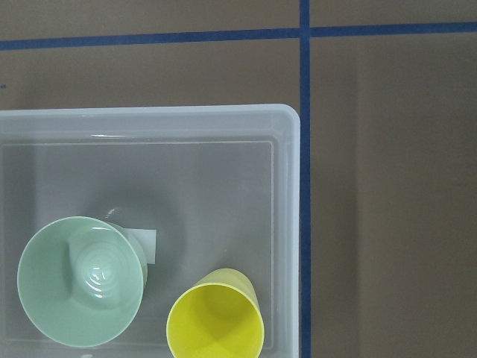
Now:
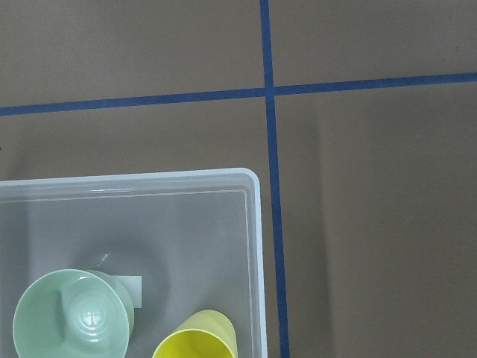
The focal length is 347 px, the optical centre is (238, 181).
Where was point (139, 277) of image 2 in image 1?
[154, 231]
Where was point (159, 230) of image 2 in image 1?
[176, 181]
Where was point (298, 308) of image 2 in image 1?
[324, 271]
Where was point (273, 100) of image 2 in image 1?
[308, 42]
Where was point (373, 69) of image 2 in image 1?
[422, 12]
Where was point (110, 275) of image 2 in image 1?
[122, 227]
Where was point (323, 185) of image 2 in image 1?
[358, 139]
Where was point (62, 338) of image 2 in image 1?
[69, 293]
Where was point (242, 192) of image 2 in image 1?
[269, 143]
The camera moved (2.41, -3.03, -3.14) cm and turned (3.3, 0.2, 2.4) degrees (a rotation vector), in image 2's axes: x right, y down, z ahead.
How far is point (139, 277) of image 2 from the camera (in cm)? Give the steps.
Same point in image 1: (154, 231)
Lens distortion: small
Without the rotation = (154, 231) rotated by (-3.3, -0.2, -2.4) degrees = (154, 255)
Parallax in y = 255 - 277 = -22 px
Pixels from centre = 255 - 181 = 74 px
Depth = (focal length · move down - pixels from centre · move ahead) / parallax = (347 · (-3.03) - 74 · (-3.14)) / (-22) = (-1051.41 - (-232.36)) / (-22) = -819.05 / (-22) = 37.2 cm
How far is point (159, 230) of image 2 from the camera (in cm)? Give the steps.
Same point in image 1: (176, 181)
Lens distortion: small
Without the rotation = (176, 181) rotated by (-3.3, -0.2, -2.4) degrees = (175, 204)
Parallax in y = 204 - 230 = -26 px
Pixels from centre = 204 - 181 = 23 px
Depth = (focal length · move down - pixels from centre · move ahead) / parallax = (347 · (-3.03) - 23 · (-3.14)) / (-26) = (-1051.41 - (-72.22)) / (-26) = -979.19 / (-26) = 37.7 cm
